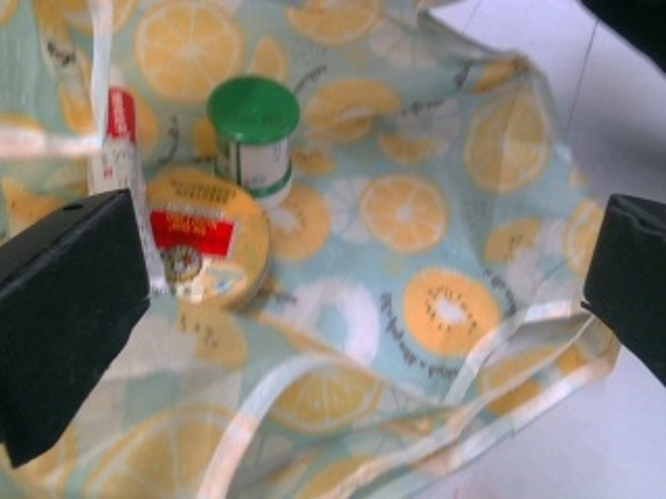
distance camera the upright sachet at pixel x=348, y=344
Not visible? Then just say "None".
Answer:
None
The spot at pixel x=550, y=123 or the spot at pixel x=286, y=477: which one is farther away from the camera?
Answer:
In terms of distance to the camera, between the spot at pixel x=550, y=123 and the spot at pixel x=286, y=477 the larger belongs to the spot at pixel x=550, y=123.
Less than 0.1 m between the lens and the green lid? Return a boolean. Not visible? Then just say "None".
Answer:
false
